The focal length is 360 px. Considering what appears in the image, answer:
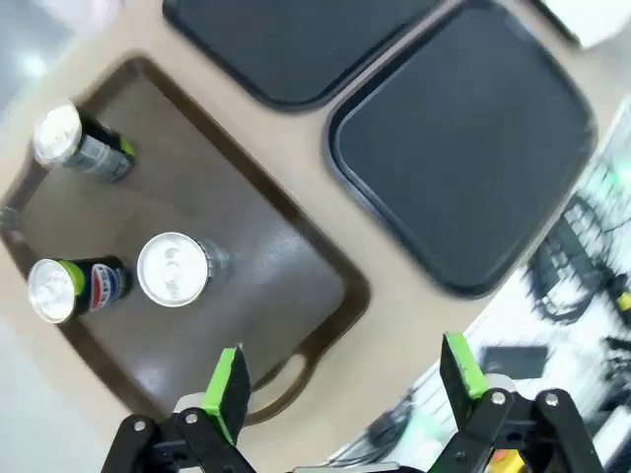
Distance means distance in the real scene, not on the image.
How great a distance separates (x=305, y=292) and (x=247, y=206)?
4.12 inches

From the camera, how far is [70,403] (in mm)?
339

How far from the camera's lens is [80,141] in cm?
23.9

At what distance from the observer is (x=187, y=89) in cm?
35.7

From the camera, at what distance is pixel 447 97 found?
1.225ft

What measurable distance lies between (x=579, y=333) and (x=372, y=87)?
617mm

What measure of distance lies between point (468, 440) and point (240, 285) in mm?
307

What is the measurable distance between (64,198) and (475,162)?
47.8cm

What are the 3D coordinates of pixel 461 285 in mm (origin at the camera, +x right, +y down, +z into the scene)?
(164, 49, 377)

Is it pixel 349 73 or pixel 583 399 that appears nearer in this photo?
pixel 349 73

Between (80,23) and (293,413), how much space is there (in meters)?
0.576

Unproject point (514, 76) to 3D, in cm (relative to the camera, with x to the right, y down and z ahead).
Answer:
(25.8, -21.4, 37.9)

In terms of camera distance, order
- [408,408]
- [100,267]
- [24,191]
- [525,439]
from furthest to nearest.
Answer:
[408,408] > [24,191] > [100,267] > [525,439]

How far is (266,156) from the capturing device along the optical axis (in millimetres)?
363

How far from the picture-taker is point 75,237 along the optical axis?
1.119 feet

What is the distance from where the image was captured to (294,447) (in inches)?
14.45

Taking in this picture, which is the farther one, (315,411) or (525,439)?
(315,411)

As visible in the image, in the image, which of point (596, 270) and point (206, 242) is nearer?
point (206, 242)

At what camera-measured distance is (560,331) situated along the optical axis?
558mm

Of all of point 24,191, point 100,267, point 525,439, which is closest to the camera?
point 525,439

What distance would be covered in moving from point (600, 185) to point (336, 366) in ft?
2.083

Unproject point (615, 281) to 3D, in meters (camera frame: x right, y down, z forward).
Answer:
(0.614, 0.081, 0.542)

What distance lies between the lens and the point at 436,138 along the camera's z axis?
37.3 cm
